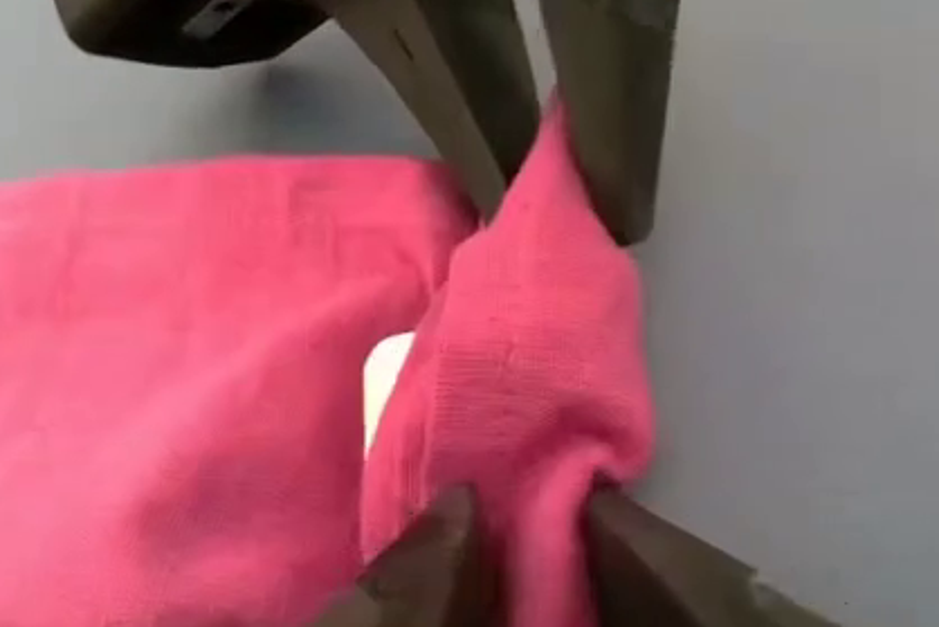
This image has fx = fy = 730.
Distance, please: fingertips to the small white tag at [385, 378]. (in metres) Round it. Answer in a sentence. Answer: Measured at the fingertips, my distance to the small white tag at [385, 378] is 0.03 metres.
